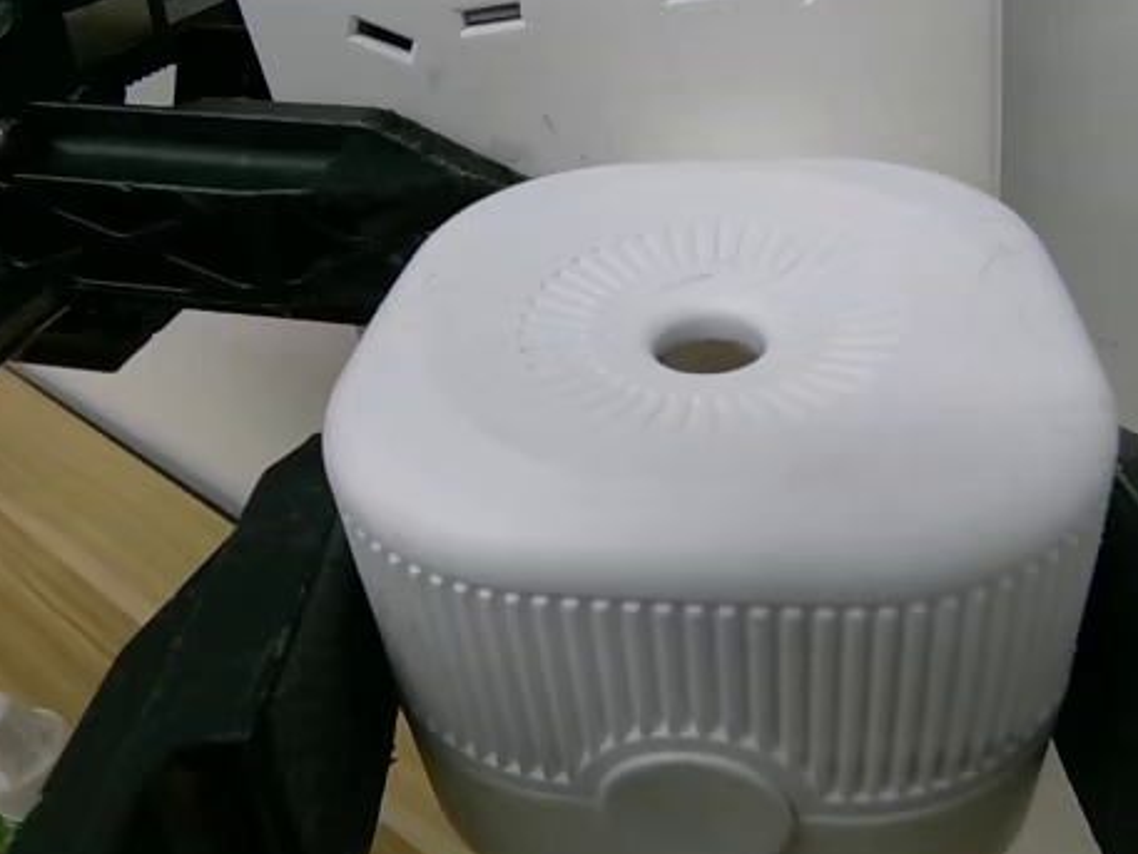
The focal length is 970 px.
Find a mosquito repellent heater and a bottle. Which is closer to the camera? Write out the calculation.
Mosquito repellent heater: pixel (723, 456), depth ≈ 6.3 cm
Bottle: pixel (13, 738), depth ≈ 29.8 cm
Comparison: 6.3 < 29.8
Answer: mosquito repellent heater
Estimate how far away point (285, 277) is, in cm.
11.4
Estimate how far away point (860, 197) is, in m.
0.088
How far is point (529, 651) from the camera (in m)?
0.062
